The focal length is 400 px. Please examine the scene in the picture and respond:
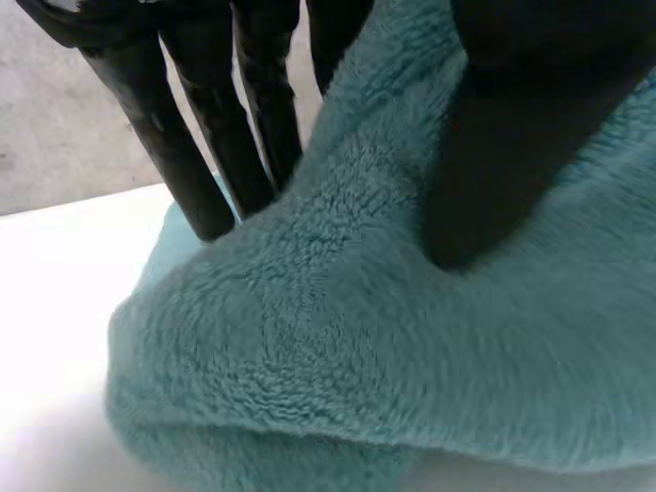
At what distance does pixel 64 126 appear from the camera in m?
0.597

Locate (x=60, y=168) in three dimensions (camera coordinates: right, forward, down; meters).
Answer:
(-0.403, 0.600, -0.122)

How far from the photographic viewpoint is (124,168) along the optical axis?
2.270 feet

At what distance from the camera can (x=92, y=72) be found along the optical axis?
2.046 ft

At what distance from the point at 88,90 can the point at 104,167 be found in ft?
0.390

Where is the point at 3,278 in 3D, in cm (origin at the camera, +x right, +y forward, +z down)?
(-25.8, 31.5, 2.3)

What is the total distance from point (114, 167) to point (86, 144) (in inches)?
2.25

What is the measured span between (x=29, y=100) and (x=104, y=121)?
10.8 centimetres

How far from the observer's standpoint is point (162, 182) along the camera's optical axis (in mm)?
759

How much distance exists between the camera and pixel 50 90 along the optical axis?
1.886 ft

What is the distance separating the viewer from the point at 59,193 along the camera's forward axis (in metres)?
0.602

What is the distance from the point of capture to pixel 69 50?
0.590 meters

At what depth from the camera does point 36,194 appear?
574 millimetres

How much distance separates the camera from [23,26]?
538 mm

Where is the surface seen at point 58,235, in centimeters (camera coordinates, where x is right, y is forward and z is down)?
(-29.0, 42.8, -1.5)
